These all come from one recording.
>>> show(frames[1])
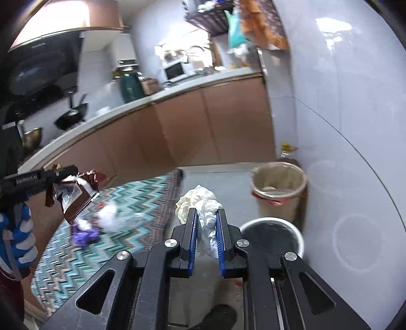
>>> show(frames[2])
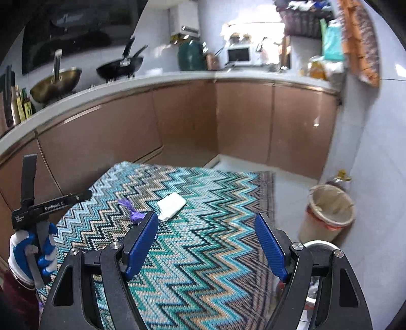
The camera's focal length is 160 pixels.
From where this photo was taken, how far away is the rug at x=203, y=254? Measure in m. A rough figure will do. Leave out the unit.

0.3

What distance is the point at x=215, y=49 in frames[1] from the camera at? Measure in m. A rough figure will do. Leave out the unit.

1.2

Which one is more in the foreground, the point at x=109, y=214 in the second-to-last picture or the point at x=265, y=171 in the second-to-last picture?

point at x=109, y=214 in the second-to-last picture

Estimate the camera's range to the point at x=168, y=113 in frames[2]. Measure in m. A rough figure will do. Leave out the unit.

0.8

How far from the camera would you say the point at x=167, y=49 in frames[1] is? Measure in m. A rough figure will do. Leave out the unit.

1.4

